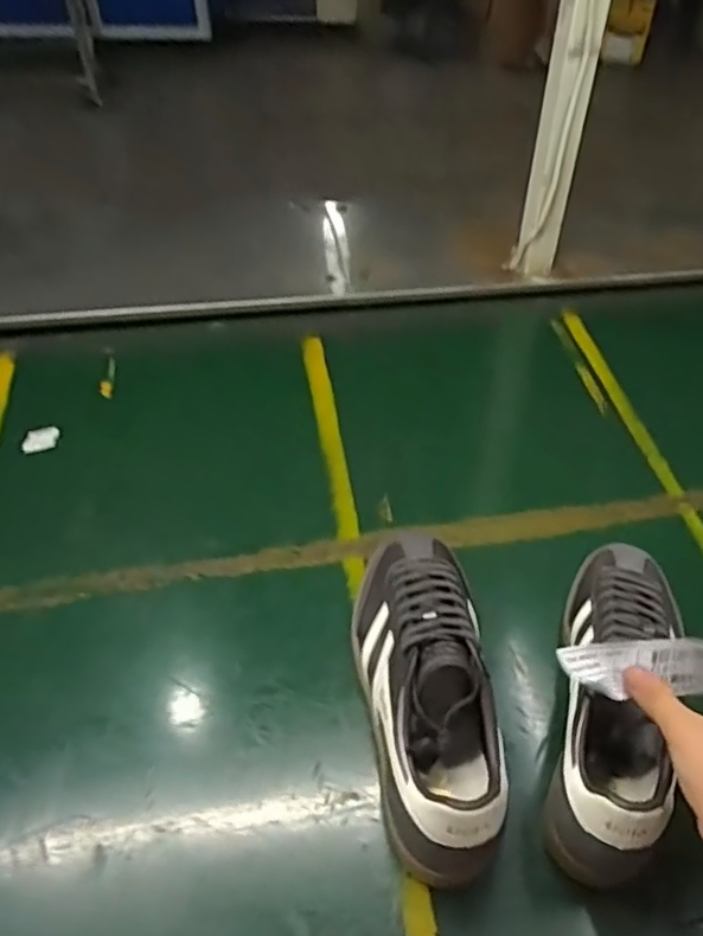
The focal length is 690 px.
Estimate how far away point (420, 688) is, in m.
0.47
